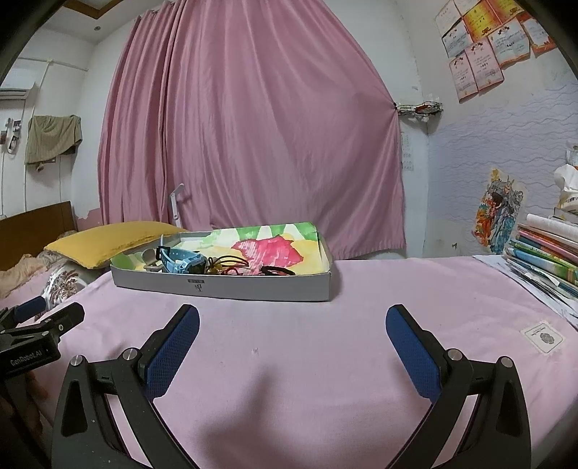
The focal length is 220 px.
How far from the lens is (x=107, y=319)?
0.630ft

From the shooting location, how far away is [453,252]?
102.5cm

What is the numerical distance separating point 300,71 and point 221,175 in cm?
87.8

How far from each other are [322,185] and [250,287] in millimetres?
1158

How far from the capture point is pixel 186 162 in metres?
1.39

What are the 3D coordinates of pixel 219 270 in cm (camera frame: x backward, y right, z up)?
(-33.0, -11.0, -4.1)

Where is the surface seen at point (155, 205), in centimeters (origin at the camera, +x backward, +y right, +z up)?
(-148.2, -104.9, 29.9)

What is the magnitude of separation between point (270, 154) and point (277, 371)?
1314mm

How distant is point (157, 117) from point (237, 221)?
3.449ft

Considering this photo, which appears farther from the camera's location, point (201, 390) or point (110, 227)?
point (110, 227)

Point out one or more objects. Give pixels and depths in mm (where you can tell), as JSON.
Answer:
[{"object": "small white card", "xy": [542, 337]}, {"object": "blue watch", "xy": [181, 262]}, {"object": "shallow grey box", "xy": [220, 285], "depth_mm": 255}]

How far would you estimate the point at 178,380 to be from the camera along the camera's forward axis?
0.14m

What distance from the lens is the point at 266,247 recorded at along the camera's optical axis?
0.45 meters

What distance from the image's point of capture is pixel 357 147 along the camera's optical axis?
48.53 inches

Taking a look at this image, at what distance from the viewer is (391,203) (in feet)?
4.36

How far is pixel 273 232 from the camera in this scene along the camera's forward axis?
487 mm

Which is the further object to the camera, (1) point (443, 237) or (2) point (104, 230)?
(1) point (443, 237)
